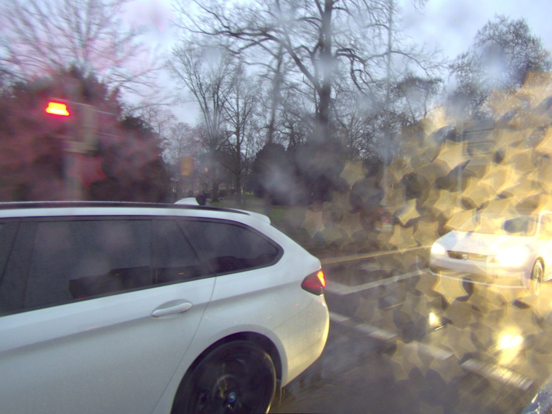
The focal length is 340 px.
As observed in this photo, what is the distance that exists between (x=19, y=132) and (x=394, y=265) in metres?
19.6

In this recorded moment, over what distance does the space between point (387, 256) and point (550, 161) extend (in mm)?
30135

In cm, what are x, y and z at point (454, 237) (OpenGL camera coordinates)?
(344, -56, -646)

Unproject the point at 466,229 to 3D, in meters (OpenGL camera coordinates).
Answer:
(3.85, -0.45, -6.75)

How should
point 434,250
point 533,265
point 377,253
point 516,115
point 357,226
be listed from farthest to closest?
point 516,115, point 357,226, point 377,253, point 434,250, point 533,265

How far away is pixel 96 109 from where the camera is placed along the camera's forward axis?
6111 millimetres

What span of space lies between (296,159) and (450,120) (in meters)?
31.2

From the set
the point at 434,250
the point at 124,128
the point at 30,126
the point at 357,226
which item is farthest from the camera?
the point at 124,128

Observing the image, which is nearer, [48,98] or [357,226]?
[48,98]

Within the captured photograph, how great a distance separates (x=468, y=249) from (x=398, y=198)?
909 centimetres

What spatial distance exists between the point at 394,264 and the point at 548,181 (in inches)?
1054

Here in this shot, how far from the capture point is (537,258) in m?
5.49

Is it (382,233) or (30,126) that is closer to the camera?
(382,233)

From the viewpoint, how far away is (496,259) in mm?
5684

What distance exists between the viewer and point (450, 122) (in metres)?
19.1

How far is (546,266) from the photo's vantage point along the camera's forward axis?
19.0 feet

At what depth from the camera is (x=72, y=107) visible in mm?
5908

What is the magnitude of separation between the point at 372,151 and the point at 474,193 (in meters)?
16.1

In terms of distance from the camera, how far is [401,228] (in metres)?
13.3

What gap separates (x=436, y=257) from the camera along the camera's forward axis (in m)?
6.41

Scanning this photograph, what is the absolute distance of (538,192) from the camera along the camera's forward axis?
28.9m

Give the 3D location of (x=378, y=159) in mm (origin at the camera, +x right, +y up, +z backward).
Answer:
(11114, 4942, -36543)
